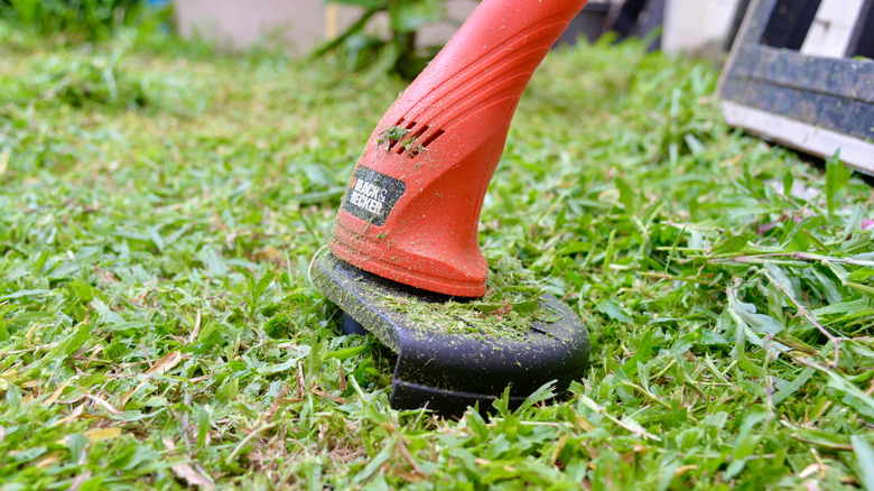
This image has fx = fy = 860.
**Tell me if the air vent near (409, 137) is beyond 310 mm from the camera. Format: JSON**
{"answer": true}

**Distance, the air vent near (409, 137) to the black plastic housing near (456, 354) in mm? A rough figure will do. Format: JSON**
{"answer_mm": 171}

**How far does the black plastic housing near (456, 354) lie from the point of view of this shot in mm? A rough figure will do. Format: JSON**
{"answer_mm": 634}

**Are the camera and the brand label near (372, 195) separated by more than 1000 mm? Format: JSON**
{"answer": false}

**please estimate depth for the spot at pixel (286, 406)
Use mm. A rough figure will do. Format: JSON**
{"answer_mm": 647}

**Distance of the spot at pixel (193, 353) from the lens in mm? A rough figure will do. Format: JSON**
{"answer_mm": 703}

**Tell me the distance from the viewpoint to the spot at pixel (0, 357). Use mm. A rough figure will do. Format: JSON**
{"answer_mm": 675}

**What's the camera depth reading for the spot at pixel (805, 324) in mm? A rough figure will do. Format: JSON**
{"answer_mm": 700}

